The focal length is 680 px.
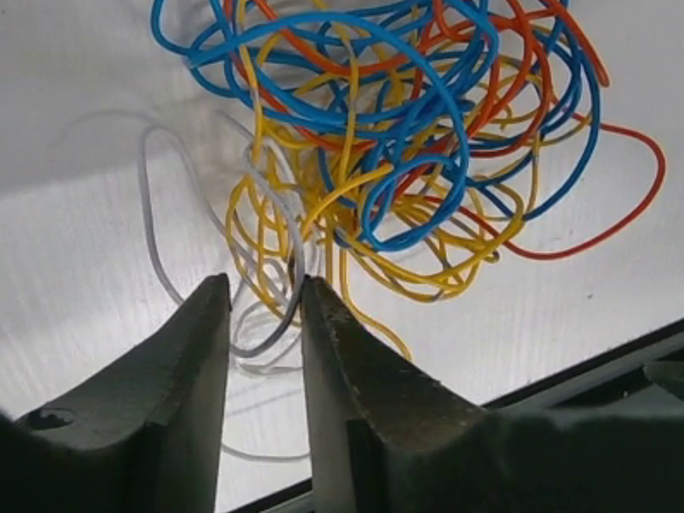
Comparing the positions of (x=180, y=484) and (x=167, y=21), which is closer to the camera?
(x=180, y=484)

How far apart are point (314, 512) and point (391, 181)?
7.55 inches

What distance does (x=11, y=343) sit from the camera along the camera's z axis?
18.1cm

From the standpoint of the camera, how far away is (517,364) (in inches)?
11.86

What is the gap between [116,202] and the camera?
172 mm

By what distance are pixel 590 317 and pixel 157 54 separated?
226mm

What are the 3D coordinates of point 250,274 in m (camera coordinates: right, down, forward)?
(-0.027, 0.005, 0.196)

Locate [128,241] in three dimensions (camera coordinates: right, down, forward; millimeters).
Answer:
(-59, -4, 180)

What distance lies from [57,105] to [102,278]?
0.05 meters

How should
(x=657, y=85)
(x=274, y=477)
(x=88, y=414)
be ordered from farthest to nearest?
(x=274, y=477) > (x=657, y=85) > (x=88, y=414)

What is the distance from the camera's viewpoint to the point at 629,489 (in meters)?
0.03

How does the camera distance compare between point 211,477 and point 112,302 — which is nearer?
point 211,477

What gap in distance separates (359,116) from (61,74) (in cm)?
6.9

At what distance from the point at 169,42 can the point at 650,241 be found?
0.23m

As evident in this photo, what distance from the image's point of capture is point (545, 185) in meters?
0.24

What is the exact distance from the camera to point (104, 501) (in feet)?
0.16

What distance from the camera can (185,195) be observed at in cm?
18.1

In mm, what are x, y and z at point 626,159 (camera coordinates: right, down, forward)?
(104, -36, 258)

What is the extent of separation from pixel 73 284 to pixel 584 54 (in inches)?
5.59

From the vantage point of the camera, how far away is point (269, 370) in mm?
232

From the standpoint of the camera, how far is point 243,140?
0.18 metres

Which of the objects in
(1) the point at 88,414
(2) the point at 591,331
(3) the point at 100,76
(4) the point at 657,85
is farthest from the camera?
(2) the point at 591,331

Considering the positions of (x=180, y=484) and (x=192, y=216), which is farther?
(x=192, y=216)
